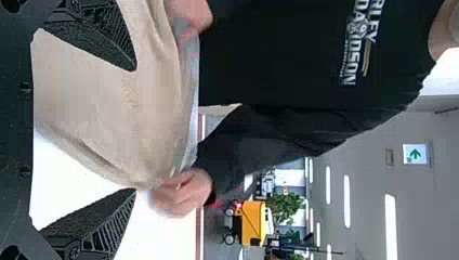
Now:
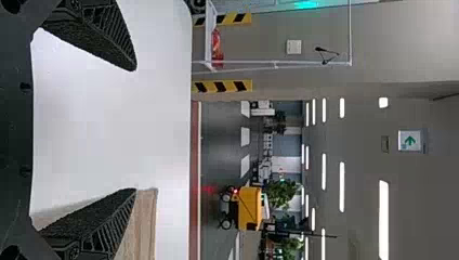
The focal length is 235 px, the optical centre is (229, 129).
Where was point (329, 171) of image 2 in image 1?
[333, 184]
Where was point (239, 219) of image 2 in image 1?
[243, 234]
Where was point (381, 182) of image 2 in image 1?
[387, 196]
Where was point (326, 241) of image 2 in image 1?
[332, 257]
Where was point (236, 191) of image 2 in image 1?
[239, 205]
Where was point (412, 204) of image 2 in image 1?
[421, 219]
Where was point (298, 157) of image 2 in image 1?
[302, 170]
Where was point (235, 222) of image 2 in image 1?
[238, 237]
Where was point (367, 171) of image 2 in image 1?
[372, 185]
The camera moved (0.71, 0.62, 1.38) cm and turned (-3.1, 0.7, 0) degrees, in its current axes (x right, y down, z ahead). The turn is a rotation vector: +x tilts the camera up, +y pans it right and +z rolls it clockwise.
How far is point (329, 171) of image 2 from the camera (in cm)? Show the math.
Same point in image 1: (333, 184)
Lens distortion: small
Without the rotation = (333, 184) rotated by (3.1, -0.7, 0) degrees = (328, 170)
Parallax in x = 328 − 329 = -1 px, too small to triangulate
Depth by eye ≈ 767.0 cm
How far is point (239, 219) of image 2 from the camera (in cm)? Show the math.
Same point in image 1: (243, 234)
Lens distortion: small
Without the rotation = (243, 234) rotated by (3.1, -0.7, 0) degrees = (240, 219)
Parallax in x = 240 − 239 = 1 px, too small to triangulate
Depth by eye ≈ 431.7 cm
